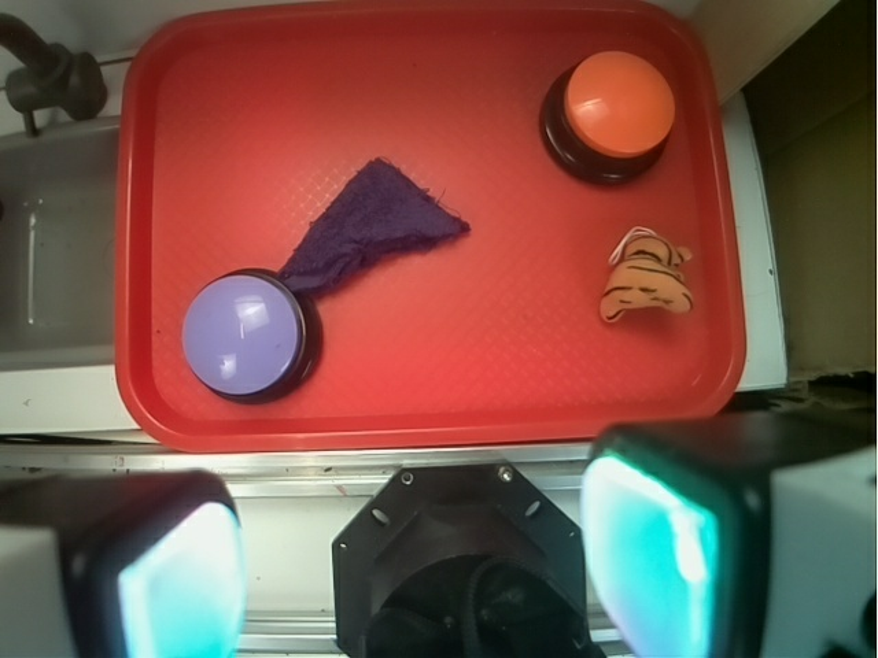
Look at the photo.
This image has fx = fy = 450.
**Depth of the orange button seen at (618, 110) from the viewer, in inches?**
roughly 10.7 inches

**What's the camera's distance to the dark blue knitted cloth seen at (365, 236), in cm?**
roughly 28.1 centimeters

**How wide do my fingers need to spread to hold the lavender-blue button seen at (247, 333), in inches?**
roughly 2.9 inches

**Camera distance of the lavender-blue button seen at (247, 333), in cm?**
roughly 26.8 centimeters

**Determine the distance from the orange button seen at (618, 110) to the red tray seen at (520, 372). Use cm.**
roughly 17.5 centimeters

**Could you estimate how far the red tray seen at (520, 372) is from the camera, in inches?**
roughly 11.7 inches

